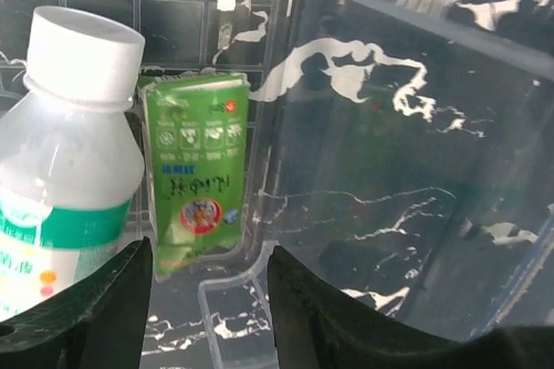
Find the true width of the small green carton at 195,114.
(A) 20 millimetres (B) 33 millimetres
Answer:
B
